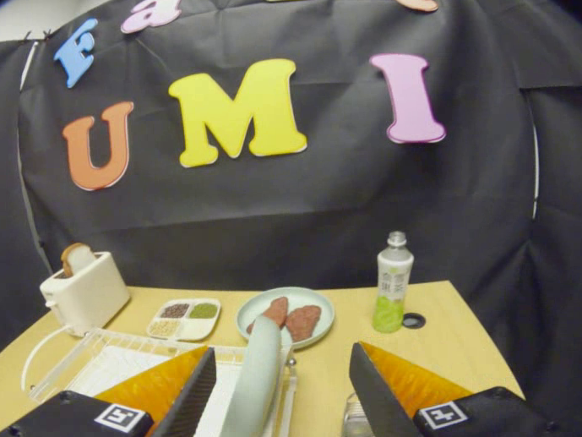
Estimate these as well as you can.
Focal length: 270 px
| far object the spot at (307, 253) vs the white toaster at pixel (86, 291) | spot at (307, 253) |
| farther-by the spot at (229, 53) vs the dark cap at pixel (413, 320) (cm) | 13 |
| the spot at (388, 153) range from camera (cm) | 65 |
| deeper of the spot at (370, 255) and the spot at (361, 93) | spot at (370, 255) |
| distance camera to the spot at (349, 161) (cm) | 67 |
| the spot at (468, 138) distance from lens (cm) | 61 |
